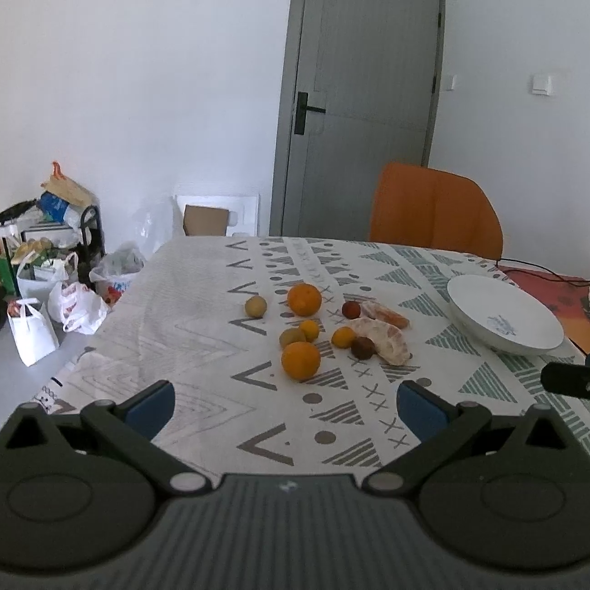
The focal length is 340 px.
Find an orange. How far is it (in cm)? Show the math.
Pixel: (302, 357)
Edge pixels: (281, 361), (320, 361)
Size in the image = 320 - 281 = 39 px
Physical size ≈ 3.8 cm
Depth = focal length · physical size / size in the image = 340 · 3.8 / 39 = 33.1 cm
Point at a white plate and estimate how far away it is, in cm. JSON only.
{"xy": [499, 312], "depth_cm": 46.9}
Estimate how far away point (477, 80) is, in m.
1.174
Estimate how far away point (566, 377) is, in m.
0.149
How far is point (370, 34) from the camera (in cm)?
133.9
